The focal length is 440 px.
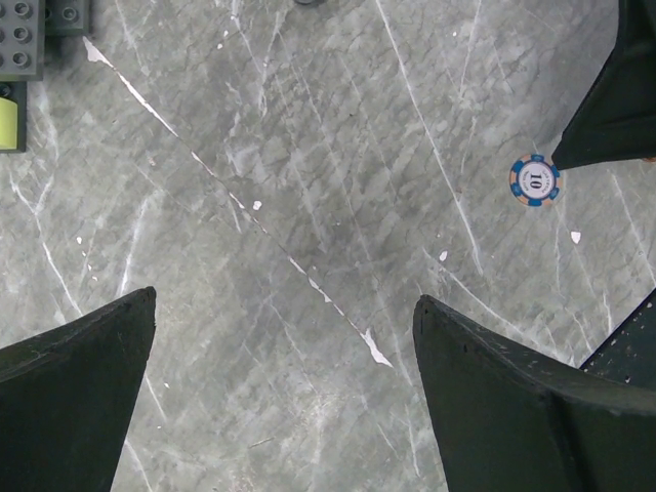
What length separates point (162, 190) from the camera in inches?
12.27

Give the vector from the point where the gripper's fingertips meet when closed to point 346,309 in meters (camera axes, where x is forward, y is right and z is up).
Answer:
(0.176, 0.029, -0.028)

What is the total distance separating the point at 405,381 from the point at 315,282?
0.323 ft

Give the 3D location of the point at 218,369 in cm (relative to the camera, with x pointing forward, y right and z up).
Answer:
(31.0, -7.8, -8.8)

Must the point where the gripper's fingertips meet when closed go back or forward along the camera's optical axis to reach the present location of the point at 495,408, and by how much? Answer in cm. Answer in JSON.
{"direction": "back", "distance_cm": 6.0}

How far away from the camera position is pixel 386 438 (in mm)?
323

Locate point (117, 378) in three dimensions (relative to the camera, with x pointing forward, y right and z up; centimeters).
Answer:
(11.5, -5.7, -3.6)

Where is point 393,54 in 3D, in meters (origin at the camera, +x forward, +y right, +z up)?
(0.340, 0.049, 0.145)

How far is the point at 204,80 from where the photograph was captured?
320 mm

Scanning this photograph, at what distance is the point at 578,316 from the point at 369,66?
0.25 meters

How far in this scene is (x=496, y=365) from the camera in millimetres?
89

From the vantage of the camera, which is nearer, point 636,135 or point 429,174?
point 636,135

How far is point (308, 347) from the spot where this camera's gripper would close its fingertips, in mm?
179

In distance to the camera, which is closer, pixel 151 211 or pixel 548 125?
pixel 151 211

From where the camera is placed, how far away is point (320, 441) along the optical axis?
1.038ft

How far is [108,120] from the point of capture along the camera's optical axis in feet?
1.01

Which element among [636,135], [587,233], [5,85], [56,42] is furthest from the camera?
[587,233]

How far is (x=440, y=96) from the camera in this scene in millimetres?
343

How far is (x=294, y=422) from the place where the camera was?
31.5 centimetres

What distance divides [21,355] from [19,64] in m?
0.25

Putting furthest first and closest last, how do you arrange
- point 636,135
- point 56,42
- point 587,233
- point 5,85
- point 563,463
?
1. point 587,233
2. point 56,42
3. point 5,85
4. point 636,135
5. point 563,463

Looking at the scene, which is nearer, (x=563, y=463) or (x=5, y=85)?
(x=563, y=463)

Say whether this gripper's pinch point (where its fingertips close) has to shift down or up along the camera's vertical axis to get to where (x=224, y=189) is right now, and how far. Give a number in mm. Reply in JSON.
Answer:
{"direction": "up", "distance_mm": 60}

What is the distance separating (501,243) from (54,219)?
327 millimetres

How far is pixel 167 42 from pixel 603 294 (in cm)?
38.0

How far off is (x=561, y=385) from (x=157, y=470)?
1.000ft

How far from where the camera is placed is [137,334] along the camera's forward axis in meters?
0.13
